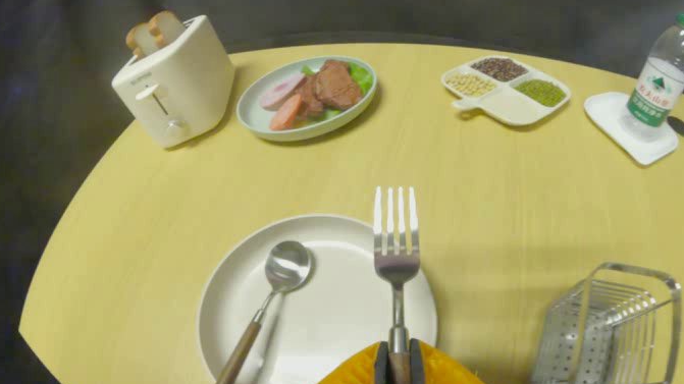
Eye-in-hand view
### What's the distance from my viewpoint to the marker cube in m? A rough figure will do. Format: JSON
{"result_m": null}

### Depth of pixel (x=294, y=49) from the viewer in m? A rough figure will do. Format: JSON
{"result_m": 0.68}

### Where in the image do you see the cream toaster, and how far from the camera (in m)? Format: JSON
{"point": [172, 83], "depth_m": 0.42}

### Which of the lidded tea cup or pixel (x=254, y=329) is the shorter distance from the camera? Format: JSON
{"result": null}

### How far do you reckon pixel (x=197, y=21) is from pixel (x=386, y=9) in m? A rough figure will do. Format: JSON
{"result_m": 0.37}

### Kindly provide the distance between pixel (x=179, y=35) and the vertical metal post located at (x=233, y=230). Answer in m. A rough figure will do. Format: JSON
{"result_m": null}

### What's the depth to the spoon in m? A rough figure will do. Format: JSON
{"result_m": 0.28}

